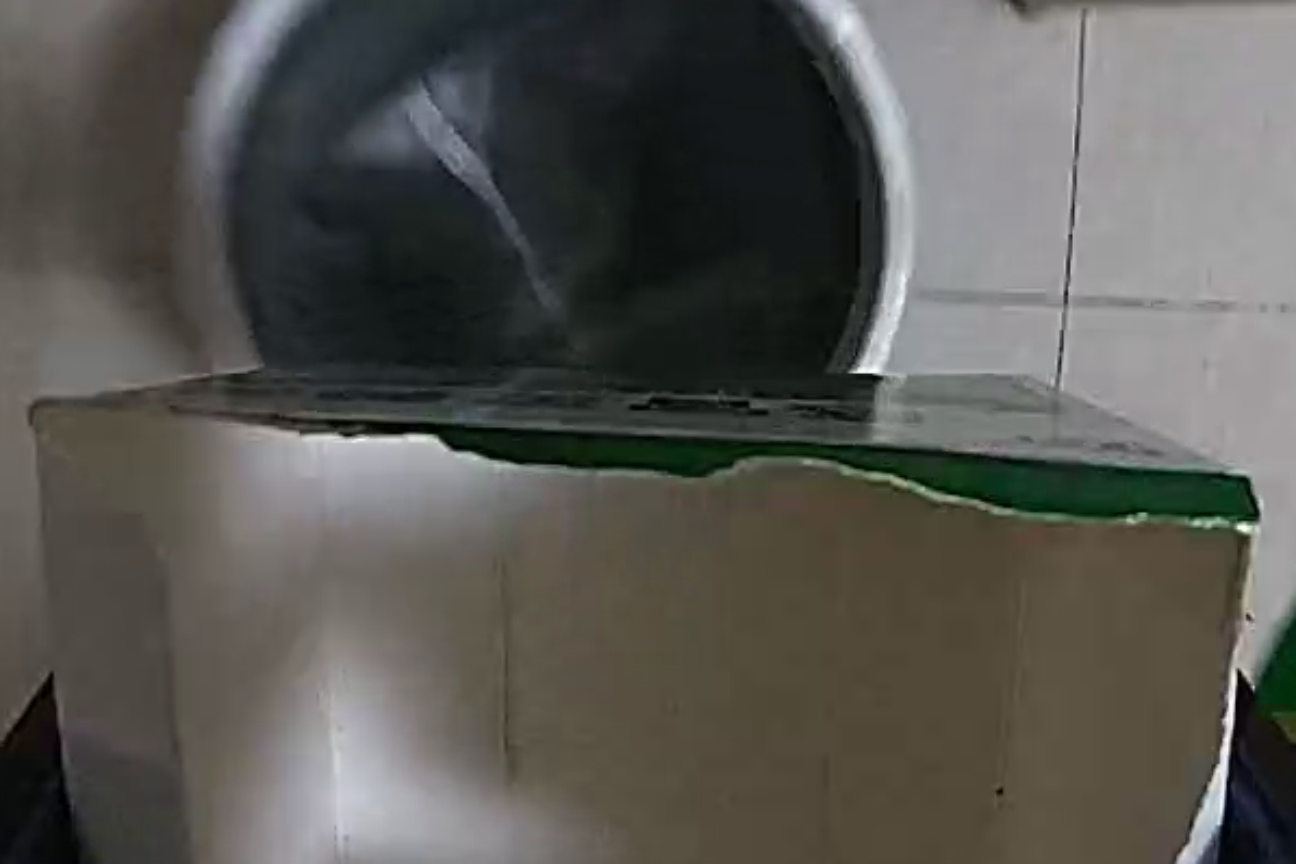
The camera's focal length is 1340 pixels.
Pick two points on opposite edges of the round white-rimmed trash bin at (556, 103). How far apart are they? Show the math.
Physical size ≈ 24.0 cm
Opposite edges: (192, 100), (901, 128)
Apparent size = sqrt((901 - 192)^2 + (128 - 100)^2) = 710 px
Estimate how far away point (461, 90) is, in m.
0.622
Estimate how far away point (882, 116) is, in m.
0.453
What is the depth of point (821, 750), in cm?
12.2
